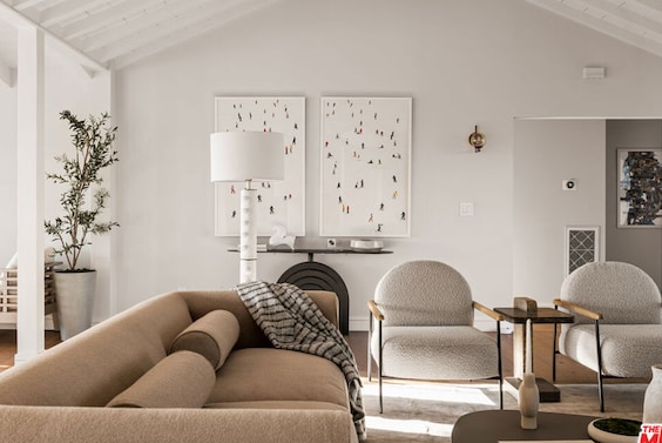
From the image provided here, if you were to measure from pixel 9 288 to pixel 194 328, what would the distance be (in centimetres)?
350

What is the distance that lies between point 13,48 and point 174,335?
169 inches

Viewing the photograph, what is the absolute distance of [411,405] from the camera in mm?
3937

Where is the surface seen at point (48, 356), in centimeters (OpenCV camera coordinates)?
(-81, 39, 193)

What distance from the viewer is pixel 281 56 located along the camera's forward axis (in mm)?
6306

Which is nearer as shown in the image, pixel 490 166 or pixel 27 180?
pixel 27 180

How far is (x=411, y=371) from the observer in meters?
3.70

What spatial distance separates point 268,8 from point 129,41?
1.32 metres

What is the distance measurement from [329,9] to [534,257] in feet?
12.3

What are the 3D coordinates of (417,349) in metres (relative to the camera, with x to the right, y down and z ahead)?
(0.47, 0.70, 3.68)

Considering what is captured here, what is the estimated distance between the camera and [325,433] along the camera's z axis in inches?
53.9

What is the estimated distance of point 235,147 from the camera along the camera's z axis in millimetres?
4031

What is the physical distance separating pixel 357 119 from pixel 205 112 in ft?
4.69

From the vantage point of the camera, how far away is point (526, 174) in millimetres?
7867

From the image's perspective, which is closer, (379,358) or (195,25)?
(379,358)

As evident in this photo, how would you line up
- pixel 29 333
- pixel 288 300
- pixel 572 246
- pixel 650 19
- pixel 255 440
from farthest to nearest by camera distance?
pixel 572 246 > pixel 650 19 > pixel 29 333 > pixel 288 300 > pixel 255 440

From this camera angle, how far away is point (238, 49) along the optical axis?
6.31 metres

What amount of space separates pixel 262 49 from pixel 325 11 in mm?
703

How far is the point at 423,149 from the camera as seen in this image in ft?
20.8

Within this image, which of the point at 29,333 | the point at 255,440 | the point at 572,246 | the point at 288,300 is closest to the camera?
the point at 255,440

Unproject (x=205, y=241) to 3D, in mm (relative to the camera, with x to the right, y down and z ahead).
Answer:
(-1182, 188, 6352)

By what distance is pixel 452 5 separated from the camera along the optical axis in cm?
634

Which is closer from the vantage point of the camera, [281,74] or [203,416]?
[203,416]
